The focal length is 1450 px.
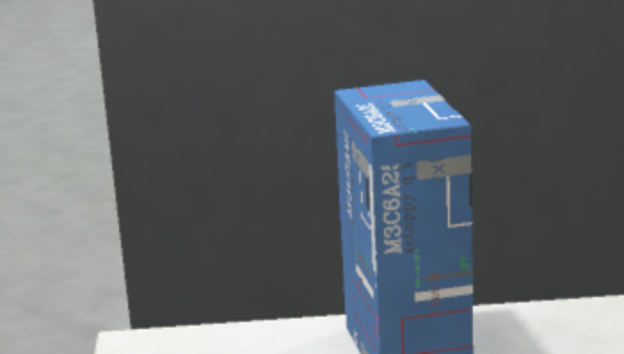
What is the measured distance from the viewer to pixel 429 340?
88.5 cm

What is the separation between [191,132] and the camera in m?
1.256

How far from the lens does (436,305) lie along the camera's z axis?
2.880 ft

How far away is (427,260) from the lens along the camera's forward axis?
34.11 inches

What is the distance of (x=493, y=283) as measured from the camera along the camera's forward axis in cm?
132.2

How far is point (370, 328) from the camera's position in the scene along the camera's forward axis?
898mm

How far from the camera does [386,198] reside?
2.779ft

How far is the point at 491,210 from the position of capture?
129.7 cm
